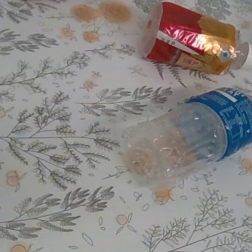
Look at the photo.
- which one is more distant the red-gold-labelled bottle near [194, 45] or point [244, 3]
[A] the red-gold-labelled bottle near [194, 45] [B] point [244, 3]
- B
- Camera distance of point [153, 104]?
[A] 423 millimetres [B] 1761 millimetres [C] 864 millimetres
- A
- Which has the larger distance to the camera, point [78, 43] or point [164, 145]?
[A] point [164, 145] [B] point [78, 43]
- B
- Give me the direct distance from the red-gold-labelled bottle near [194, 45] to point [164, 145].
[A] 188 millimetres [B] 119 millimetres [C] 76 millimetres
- B
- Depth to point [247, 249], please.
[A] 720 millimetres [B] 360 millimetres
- B
